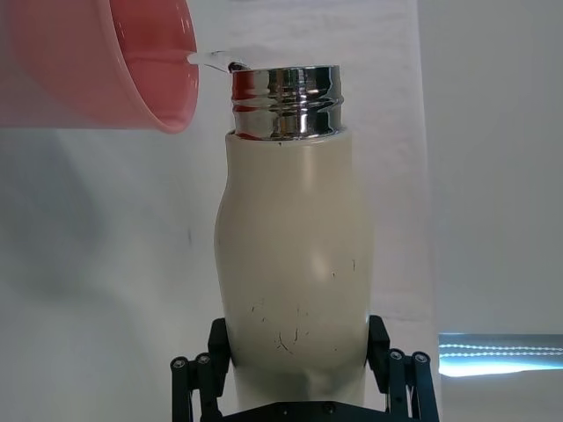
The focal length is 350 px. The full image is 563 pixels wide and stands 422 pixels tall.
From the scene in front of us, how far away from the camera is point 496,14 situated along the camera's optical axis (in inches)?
23.74

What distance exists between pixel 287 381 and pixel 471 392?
0.78 metres

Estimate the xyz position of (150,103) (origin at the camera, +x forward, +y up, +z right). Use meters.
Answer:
(0.144, 0.047, -0.056)

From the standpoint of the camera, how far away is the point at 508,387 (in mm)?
730

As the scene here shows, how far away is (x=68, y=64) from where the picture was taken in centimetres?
9.9

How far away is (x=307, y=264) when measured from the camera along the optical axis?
122 millimetres

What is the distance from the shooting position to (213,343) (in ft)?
0.51

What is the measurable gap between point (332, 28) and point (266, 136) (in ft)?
1.83

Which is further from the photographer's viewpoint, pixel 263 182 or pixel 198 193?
pixel 198 193

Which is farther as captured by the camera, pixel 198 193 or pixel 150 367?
pixel 198 193

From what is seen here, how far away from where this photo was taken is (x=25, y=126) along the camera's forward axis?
13.6cm

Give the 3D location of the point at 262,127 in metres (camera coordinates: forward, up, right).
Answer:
(0.113, 0.029, -0.007)

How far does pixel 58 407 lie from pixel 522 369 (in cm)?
86.1

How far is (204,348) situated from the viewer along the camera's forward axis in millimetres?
378

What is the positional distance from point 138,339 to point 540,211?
2.446 ft

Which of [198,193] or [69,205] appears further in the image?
[198,193]

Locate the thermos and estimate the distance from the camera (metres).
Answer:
[294, 290], 0.127 metres

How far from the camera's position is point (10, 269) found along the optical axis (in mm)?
148
